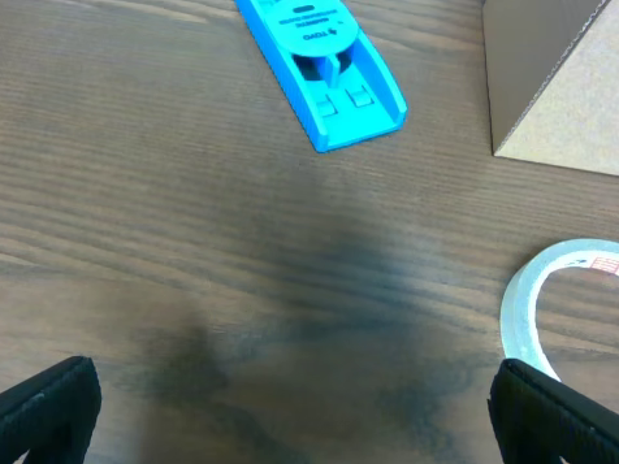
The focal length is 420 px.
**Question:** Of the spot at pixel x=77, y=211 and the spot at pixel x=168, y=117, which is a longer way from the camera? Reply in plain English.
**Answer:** The spot at pixel x=168, y=117, it's more distant.

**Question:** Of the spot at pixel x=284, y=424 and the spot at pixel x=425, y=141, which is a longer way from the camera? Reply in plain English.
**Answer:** The spot at pixel x=425, y=141, it's more distant.

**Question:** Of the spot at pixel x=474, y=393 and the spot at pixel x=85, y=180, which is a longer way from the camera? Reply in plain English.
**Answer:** The spot at pixel x=85, y=180, it's more distant.

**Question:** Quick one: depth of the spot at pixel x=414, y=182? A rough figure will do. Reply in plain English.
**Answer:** It's about 221 mm away.

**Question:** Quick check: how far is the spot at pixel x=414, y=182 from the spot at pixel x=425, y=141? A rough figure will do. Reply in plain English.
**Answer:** Estimated: 30 mm.

